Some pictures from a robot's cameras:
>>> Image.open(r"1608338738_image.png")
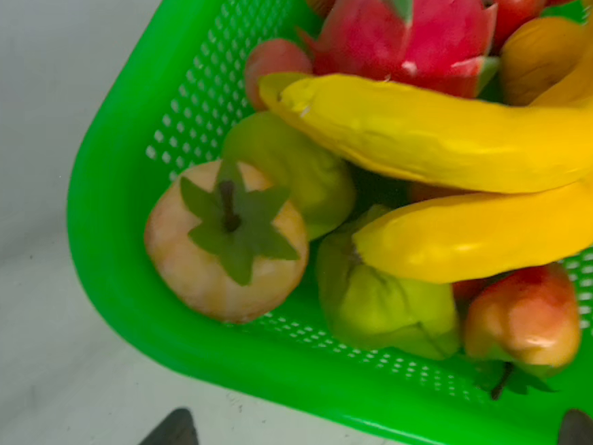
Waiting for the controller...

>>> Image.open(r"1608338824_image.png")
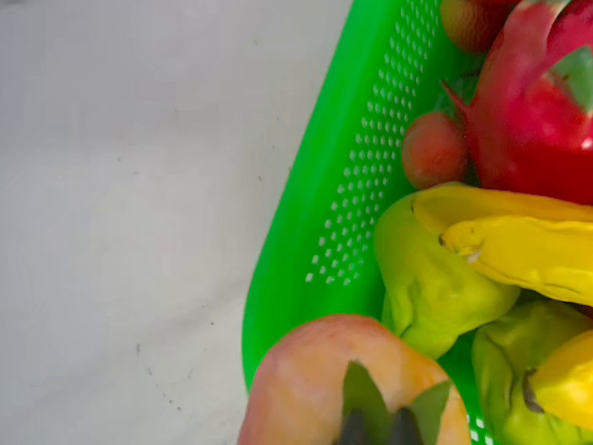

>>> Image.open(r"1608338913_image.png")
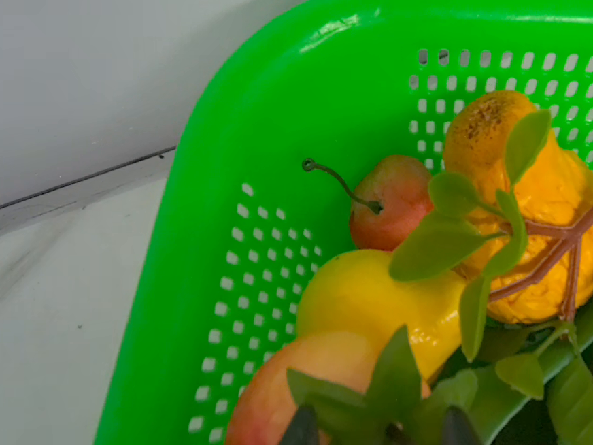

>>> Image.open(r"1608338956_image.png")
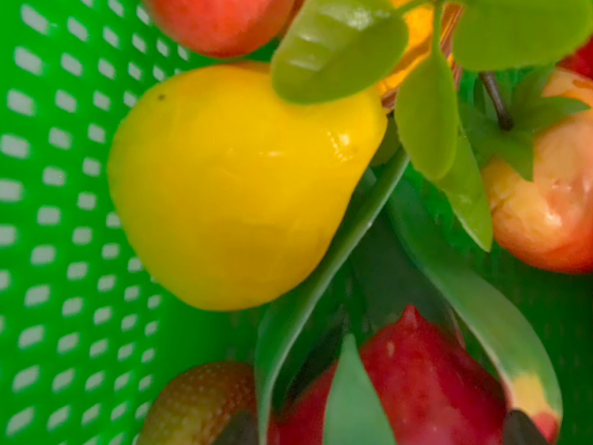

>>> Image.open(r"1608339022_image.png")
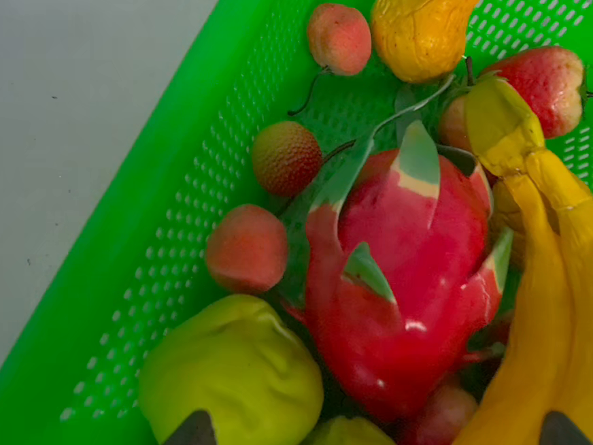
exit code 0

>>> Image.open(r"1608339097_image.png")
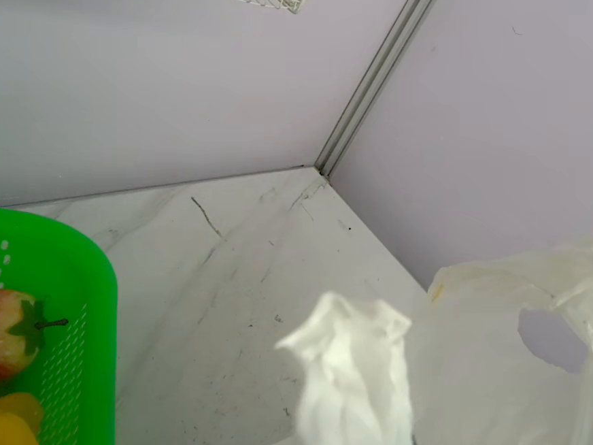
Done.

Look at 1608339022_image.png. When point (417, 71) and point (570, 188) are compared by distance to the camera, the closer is point (570, 188).
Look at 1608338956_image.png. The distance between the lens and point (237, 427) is 9.4 cm.
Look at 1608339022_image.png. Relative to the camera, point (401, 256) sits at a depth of 18.3 cm.
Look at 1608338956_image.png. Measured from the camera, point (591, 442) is 16.8 cm away.
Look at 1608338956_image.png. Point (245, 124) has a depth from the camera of 10.1 cm.
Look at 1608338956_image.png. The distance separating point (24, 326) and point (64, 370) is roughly 1.7 cm.
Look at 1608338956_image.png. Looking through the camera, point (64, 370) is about 11.5 cm away.
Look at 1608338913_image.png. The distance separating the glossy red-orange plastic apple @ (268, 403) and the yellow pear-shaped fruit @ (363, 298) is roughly 4.5 cm.
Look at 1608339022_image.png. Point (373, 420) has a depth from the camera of 20.1 cm.
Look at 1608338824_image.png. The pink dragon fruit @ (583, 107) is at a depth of 15.0 cm.
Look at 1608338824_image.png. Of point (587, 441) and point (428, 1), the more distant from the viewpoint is point (428, 1).
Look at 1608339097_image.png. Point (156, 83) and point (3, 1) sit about 16.2 cm from each other.
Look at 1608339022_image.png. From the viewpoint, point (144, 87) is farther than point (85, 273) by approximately 12.1 cm.
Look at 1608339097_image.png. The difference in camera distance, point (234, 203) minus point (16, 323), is 30.3 cm.
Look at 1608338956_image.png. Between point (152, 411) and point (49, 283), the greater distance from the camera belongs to point (152, 411).
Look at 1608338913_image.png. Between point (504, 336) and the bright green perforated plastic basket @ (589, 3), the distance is 10.8 cm.
